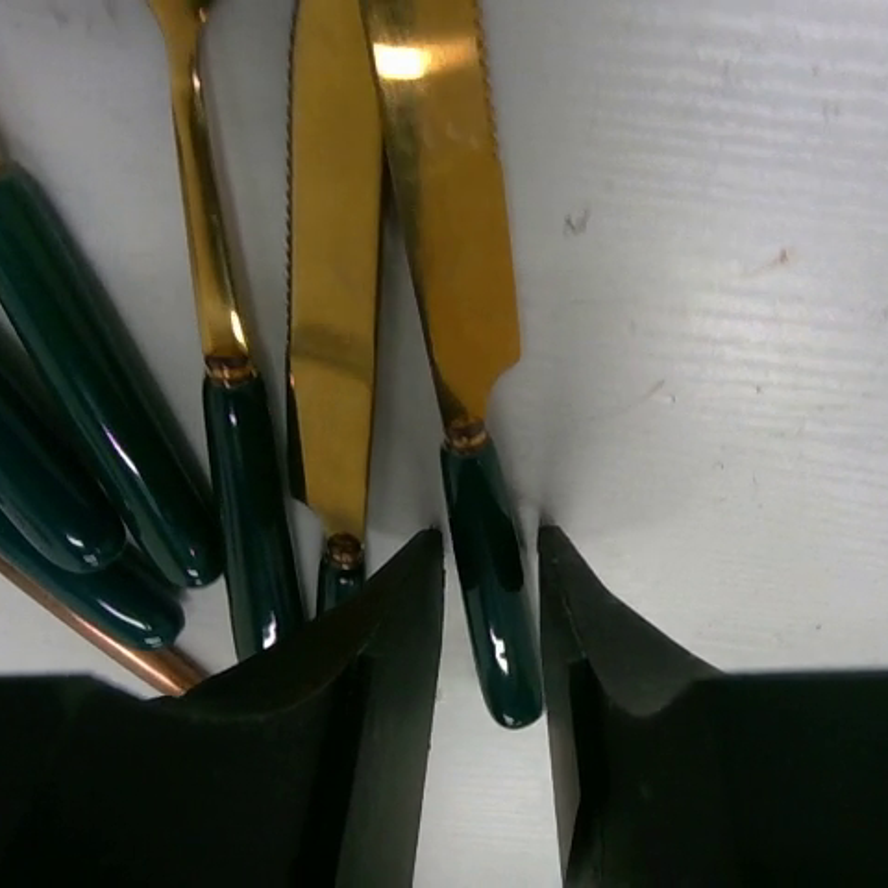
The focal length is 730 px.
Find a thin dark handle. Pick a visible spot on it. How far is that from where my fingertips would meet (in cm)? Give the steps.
Where the fingertips would meet: pixel (490, 544), depth ≈ 14.9 cm
Thin dark handle: pixel (246, 480), depth ≈ 13.3 cm
Ahead = object depth − fingertip depth = 13.3 − 14.9 = -1.6 cm
Right of the fingertips ≈ -4.4 cm
Down from the fingertips ≈ -1.4 cm
Total distance = √(ahead² + right² + down²) = √((-1.6)² + (-4.4)² + (-1.4)²) = 4.9 cm
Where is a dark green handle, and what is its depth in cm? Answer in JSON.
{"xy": [45, 287], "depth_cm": 11.2}
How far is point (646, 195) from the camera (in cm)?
10.8
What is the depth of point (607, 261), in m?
0.114
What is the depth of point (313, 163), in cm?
10.4
